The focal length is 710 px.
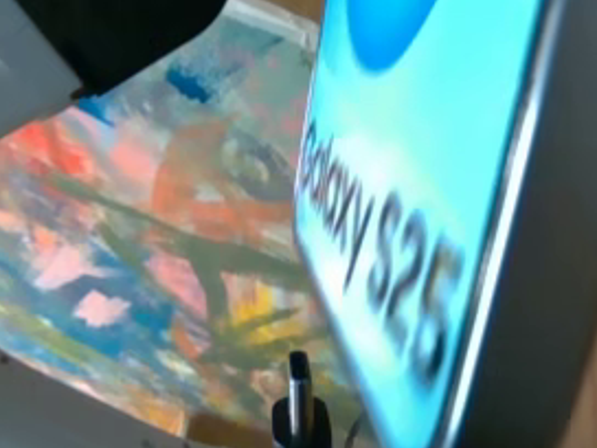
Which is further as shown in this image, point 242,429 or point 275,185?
point 242,429

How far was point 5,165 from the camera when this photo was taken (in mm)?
1086

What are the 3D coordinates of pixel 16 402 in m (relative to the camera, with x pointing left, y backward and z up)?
(0.147, -0.360, -0.093)

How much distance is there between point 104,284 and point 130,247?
0.453ft

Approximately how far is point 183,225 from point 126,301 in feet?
0.927

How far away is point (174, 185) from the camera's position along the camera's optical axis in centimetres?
106.1

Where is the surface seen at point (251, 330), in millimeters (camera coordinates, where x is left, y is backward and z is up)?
(89, -1333, -202)

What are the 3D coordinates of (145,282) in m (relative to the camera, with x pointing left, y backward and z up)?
(0.273, -1.268, -0.106)

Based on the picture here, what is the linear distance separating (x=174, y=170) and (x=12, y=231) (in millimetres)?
369

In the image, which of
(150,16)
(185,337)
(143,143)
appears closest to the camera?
(150,16)

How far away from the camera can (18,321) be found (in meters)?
1.443

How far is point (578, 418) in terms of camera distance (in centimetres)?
40.5

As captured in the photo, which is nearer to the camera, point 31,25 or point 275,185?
point 31,25

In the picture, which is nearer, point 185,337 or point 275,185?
point 275,185

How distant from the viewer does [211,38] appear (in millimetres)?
854

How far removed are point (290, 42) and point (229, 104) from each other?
0.422 feet

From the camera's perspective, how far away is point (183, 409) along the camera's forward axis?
5.385ft

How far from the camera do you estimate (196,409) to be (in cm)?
163.1

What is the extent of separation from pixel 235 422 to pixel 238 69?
1018 mm

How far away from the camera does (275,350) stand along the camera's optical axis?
1375mm

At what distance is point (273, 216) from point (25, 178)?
1.278 feet

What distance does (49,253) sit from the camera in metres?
1.240

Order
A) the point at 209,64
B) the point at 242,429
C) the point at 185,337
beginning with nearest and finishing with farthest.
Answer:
the point at 209,64, the point at 185,337, the point at 242,429
